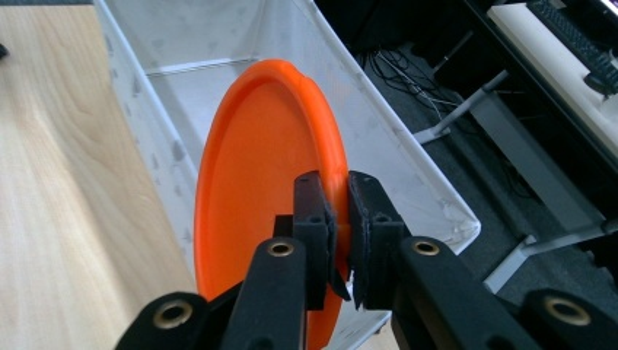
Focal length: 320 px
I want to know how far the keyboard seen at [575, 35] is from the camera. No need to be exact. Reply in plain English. The image puts the keyboard seen at [575, 35] at a depth of 0.94 meters.
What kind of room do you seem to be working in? An office or lab with desks
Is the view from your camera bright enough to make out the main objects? Yes, bright enough
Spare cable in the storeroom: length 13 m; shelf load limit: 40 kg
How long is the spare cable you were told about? 13 m
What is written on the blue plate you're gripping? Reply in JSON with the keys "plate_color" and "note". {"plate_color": "orange", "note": "The plate is orange, not blue, and no writing is visible on it."}
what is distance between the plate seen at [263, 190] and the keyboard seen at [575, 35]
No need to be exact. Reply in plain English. Measured point to point, the plate seen at [263, 190] and the keyboard seen at [575, 35] are 1.19 meters apart.
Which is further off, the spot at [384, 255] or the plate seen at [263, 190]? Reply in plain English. Measured from the camera, the farther of the spot at [384, 255] and the plate seen at [263, 190] is the plate seen at [263, 190].
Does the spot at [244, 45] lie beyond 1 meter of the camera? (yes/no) no
